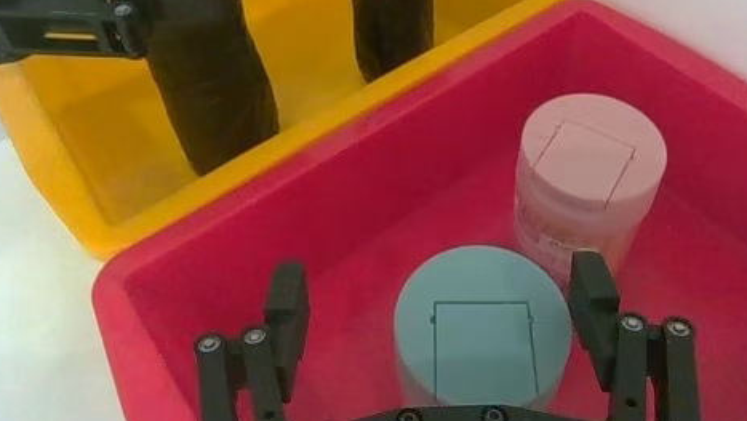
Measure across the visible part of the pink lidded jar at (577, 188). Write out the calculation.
True size ≈ 4.7 cm
Opposite edges: (518, 158), (642, 221)
Size in the image = √((642 − 518)² + (221 − 158)²) = 139 px
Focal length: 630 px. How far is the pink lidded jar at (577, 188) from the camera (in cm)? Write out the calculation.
Depth = focal length × true size / size in the image = 630 × 4.7 / 139 = 21.3 cm
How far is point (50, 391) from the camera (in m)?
0.255
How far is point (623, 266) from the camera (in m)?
0.270
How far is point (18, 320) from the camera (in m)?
0.274
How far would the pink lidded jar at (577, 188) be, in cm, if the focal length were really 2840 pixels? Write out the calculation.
Depth = focal length × true size / size in the image = 2840 × 4.7 / 139 = 96.0 cm
